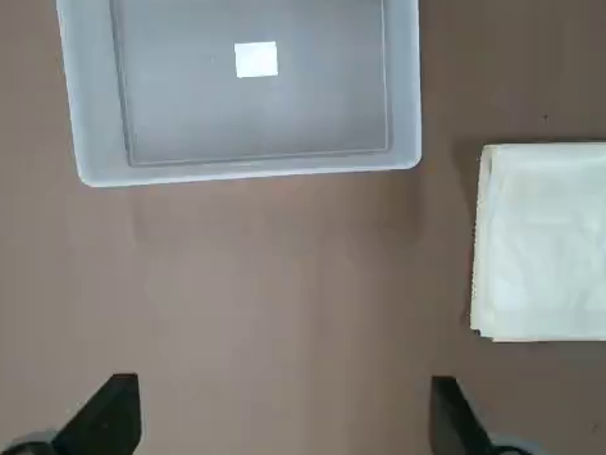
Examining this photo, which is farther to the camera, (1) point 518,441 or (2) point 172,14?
(1) point 518,441

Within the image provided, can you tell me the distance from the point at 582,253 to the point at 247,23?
461mm

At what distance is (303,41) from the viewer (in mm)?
544

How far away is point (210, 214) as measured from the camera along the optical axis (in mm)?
573

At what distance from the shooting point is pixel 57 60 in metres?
0.548

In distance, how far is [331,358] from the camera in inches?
23.50

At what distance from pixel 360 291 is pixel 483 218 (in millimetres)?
165

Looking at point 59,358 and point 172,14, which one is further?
point 59,358

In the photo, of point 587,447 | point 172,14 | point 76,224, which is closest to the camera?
point 172,14

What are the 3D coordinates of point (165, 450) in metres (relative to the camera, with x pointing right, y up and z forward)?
(-0.169, -0.274, 0.615)

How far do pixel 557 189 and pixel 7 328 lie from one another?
2.176 ft

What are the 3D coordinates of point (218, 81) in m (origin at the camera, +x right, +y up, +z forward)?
(-0.094, 0.163, 0.553)

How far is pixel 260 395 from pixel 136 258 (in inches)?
8.69

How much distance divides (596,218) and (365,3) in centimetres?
35.8

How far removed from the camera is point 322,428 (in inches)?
24.00

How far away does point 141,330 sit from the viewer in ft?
1.946

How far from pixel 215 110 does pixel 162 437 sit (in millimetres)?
399

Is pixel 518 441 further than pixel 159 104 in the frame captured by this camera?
Yes

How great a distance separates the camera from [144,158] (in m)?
0.567

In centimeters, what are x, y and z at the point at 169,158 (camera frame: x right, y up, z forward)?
(-15.1, 7.9, 56.7)

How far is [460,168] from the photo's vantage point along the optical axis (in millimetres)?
563

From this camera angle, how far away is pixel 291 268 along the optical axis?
581 mm

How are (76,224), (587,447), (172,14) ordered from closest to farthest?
(172,14), (76,224), (587,447)
